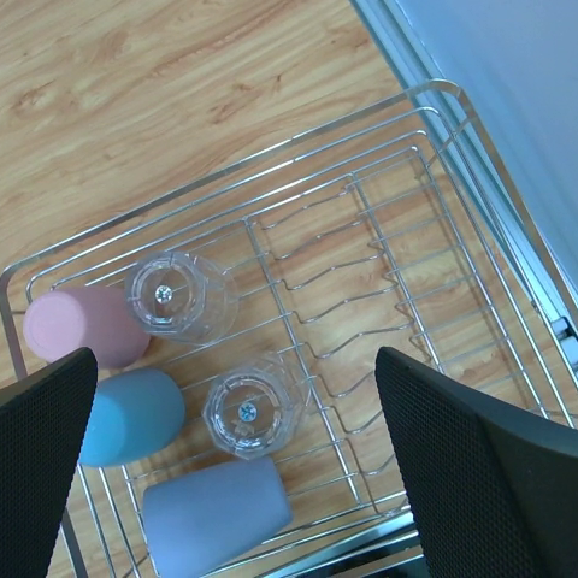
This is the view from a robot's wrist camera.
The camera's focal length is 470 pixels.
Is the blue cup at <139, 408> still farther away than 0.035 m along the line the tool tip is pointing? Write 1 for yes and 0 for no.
1
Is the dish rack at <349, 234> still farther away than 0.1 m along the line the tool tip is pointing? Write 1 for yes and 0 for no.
1
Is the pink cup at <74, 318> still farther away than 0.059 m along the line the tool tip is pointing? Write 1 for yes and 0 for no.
1
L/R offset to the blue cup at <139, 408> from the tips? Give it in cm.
7.4 cm left
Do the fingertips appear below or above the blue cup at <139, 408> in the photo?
above
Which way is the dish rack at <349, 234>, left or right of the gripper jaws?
right
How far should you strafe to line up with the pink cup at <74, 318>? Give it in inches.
4.7 in left
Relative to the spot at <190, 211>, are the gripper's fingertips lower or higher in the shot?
lower
